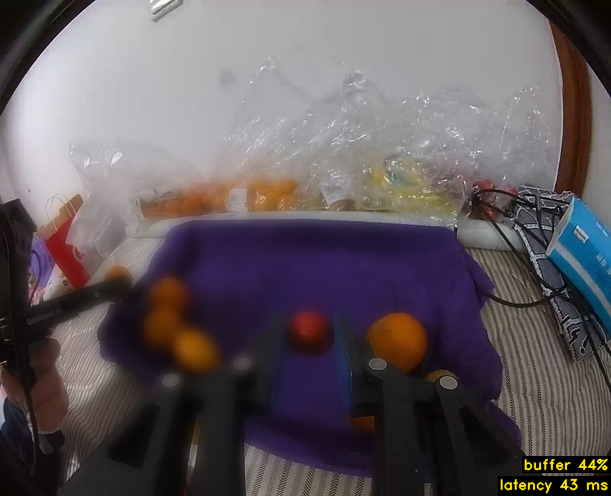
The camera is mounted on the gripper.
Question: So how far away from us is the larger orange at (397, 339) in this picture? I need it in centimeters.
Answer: 13.0 cm

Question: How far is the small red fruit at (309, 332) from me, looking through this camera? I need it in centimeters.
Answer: 10.8 cm

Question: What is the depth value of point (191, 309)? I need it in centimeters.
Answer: 22.0 cm

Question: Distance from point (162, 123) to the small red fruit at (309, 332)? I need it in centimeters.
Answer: 53.8 cm

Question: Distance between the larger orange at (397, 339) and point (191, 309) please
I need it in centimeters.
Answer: 19.9 cm

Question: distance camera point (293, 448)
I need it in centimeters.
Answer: 9.1 cm

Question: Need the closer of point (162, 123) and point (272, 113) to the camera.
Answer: point (272, 113)

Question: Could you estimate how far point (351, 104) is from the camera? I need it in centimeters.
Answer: 28.6 cm

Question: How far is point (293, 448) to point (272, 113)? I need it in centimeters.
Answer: 38.3 cm

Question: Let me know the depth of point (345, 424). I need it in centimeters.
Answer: 12.1 cm

